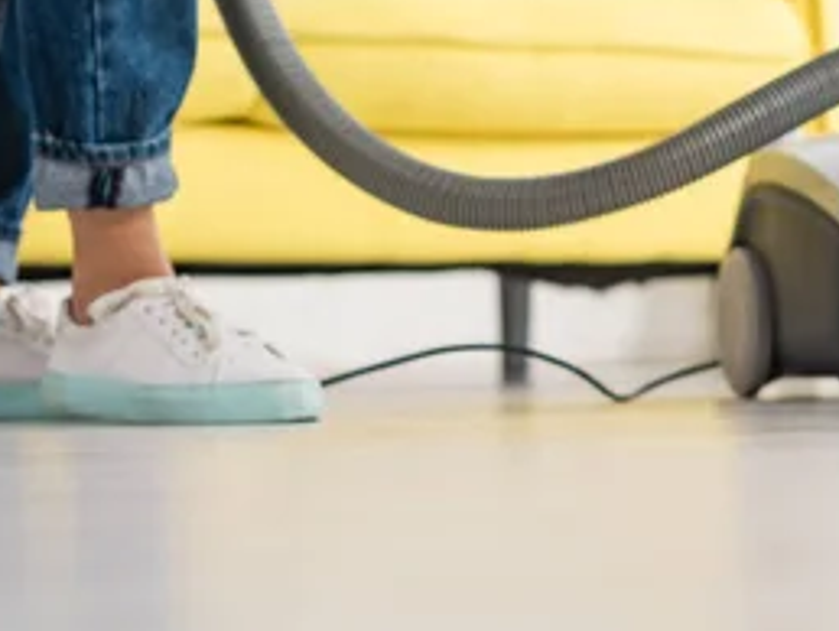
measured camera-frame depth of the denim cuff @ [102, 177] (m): 3.424
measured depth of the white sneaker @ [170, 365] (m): 3.447
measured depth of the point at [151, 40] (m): 3.424
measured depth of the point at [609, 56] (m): 5.240
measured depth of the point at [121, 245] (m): 3.502
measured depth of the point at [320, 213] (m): 4.973
